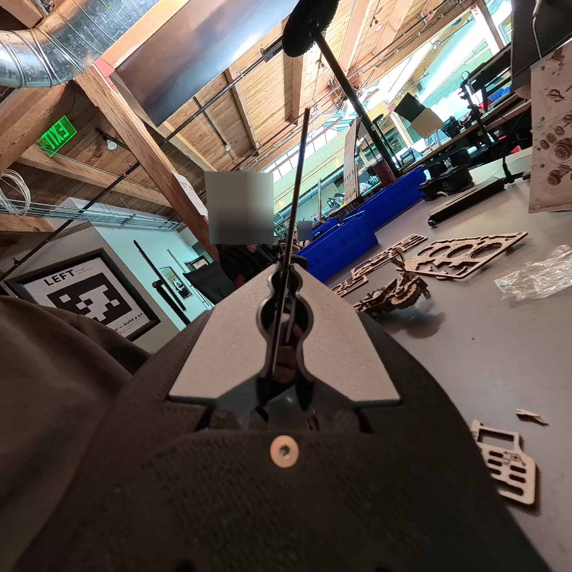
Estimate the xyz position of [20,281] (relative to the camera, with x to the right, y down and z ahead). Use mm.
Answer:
(-702, -11, 634)

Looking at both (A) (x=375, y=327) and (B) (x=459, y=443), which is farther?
(A) (x=375, y=327)

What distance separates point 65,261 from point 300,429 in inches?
33.42

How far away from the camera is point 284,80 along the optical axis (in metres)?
4.548

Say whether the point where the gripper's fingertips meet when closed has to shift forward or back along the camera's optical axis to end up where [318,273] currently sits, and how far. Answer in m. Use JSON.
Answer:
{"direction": "forward", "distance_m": 0.556}

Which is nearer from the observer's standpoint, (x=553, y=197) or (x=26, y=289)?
(x=553, y=197)

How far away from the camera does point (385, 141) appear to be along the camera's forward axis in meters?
4.105

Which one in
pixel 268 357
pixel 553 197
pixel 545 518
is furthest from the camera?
pixel 553 197

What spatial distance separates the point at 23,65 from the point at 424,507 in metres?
2.488

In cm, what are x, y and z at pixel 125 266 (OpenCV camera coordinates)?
(-259.3, -31.0, 387.2)

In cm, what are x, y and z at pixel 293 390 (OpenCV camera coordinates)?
(1.0, 13.3, 30.6)

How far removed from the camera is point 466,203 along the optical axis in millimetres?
492

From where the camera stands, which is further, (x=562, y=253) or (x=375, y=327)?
(x=562, y=253)

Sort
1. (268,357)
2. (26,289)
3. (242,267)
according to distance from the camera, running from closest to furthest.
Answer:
(268,357) → (26,289) → (242,267)

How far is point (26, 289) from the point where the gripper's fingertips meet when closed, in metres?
0.845

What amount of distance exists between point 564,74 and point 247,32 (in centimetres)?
267.0

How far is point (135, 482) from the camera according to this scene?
0.149 ft

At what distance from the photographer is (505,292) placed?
22.0 cm

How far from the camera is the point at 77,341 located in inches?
11.85

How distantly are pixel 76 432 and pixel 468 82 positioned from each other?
8.467ft

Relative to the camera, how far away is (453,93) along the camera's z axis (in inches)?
175.14

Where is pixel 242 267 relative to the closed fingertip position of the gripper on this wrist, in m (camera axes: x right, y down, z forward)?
(-0.240, -0.090, 1.173)

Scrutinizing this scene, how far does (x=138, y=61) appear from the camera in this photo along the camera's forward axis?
2.042m

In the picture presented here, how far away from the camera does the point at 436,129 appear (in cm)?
231.7

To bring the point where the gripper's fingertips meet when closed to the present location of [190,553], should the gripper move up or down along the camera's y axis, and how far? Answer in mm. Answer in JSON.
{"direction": "down", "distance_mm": 57}

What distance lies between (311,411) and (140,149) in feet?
7.960

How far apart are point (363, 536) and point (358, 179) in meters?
1.398
